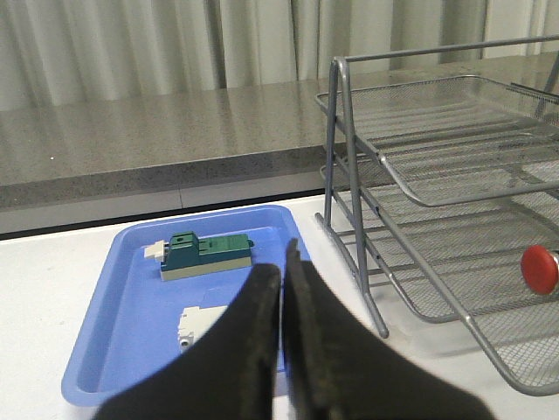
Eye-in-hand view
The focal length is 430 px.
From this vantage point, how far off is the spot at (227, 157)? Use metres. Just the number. 0.708
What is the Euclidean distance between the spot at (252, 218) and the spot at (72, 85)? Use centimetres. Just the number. 79.7
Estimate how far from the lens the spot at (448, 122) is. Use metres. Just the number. 0.591
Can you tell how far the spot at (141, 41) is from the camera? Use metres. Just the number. 1.156
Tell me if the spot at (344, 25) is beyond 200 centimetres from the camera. no
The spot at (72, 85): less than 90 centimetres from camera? no
